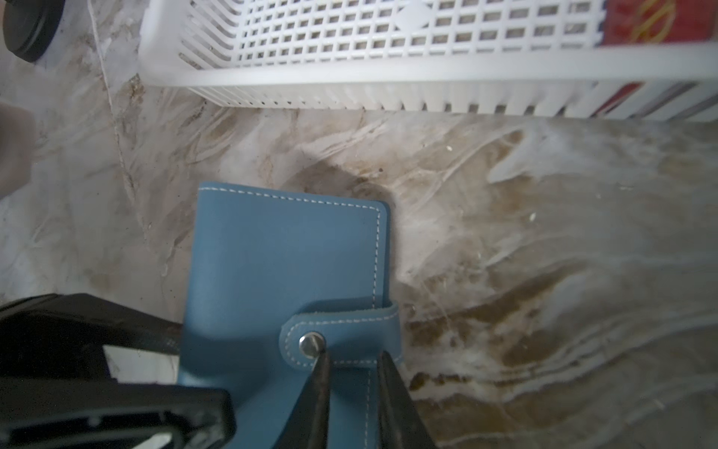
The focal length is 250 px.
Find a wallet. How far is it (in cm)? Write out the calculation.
Location: (290, 270)
Edge pixels: (185, 310), (400, 335)
Span in the image = √((400 - 185)² + (335 - 310)²) = 216 px
Physical span ≈ 7.9 cm
Depth = focal length × physical span / span in the image = 250 × 7.9 / 216 = 9.1 cm
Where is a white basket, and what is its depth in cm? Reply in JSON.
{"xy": [267, 34], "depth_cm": 15.2}
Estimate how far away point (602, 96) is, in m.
0.075
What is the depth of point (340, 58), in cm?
13.1
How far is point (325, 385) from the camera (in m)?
0.076
